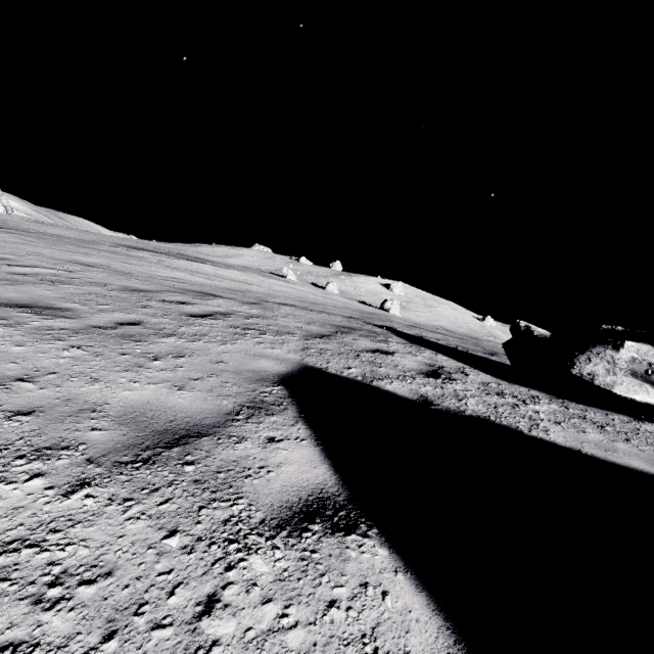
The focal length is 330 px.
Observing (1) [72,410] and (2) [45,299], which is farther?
(2) [45,299]

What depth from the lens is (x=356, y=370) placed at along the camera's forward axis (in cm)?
450

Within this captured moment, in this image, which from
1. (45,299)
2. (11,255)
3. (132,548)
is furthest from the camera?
(11,255)

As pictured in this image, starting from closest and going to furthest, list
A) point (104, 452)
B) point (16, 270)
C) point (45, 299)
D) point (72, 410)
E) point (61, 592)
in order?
point (61, 592)
point (104, 452)
point (72, 410)
point (45, 299)
point (16, 270)

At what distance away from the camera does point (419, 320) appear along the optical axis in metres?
51.8

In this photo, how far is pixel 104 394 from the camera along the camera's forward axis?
2.63 meters

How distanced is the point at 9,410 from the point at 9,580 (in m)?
1.40

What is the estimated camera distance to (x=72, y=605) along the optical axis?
1.20 meters

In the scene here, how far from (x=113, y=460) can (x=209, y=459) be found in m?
0.54

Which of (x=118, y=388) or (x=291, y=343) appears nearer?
(x=118, y=388)

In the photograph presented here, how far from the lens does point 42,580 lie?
4.14 feet

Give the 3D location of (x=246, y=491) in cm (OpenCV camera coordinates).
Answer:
(-46, 95, 189)

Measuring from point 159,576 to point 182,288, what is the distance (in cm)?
800

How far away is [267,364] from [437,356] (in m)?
3.85

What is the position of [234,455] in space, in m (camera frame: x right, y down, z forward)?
(-0.62, 0.86, 2.19)

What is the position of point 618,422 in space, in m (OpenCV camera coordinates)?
(4.16, 1.36, 4.67)

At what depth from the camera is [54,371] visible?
112 inches

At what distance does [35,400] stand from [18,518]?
120 cm

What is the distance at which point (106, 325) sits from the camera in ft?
14.3

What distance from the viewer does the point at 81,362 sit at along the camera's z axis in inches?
123

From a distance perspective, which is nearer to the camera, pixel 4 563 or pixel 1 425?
pixel 4 563

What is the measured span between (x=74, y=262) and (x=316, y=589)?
446 inches

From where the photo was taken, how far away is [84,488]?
169 cm
